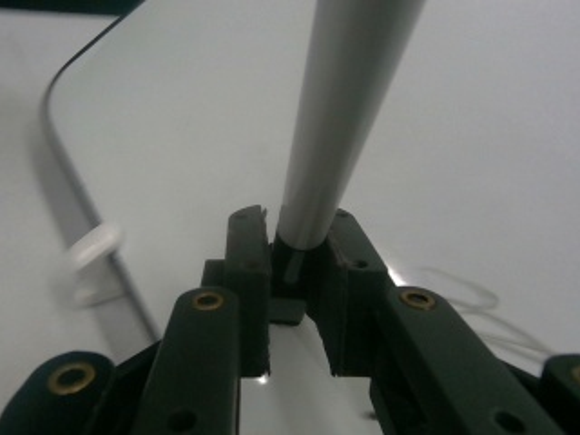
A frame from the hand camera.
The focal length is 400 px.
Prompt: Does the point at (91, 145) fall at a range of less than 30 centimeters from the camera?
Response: yes

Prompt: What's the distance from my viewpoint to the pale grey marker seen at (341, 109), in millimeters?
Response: That's 59 millimeters.

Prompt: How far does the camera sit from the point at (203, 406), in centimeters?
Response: I'd estimate 4.9 centimeters.

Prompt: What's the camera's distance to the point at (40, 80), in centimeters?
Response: Maybe 26.0 centimeters.

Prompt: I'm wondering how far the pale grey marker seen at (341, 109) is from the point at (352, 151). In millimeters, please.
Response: The distance is about 10 millimeters.

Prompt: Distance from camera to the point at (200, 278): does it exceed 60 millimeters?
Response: yes

